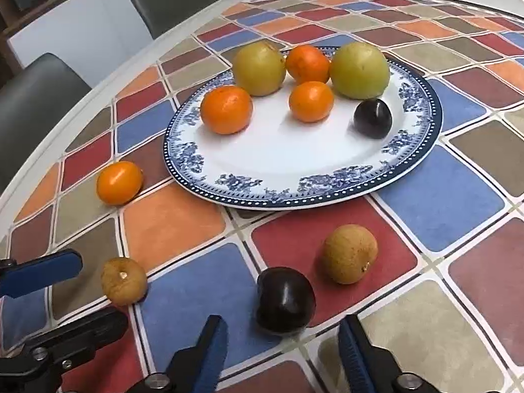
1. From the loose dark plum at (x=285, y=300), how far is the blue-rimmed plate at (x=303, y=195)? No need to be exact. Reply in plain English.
6 centimeters
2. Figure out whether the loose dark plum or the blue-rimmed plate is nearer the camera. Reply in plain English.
the loose dark plum
